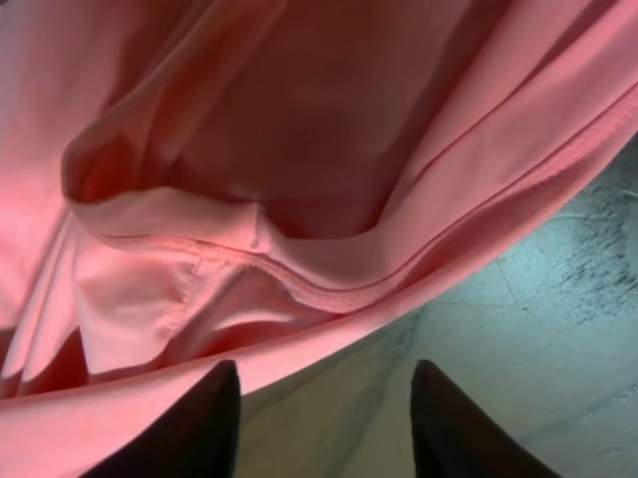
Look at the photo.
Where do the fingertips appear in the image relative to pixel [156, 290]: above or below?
below

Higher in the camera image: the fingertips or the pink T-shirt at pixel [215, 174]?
the pink T-shirt at pixel [215, 174]

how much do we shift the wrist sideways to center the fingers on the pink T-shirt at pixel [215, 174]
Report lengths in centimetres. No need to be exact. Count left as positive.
3

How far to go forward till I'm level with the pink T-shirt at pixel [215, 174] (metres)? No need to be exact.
0.04

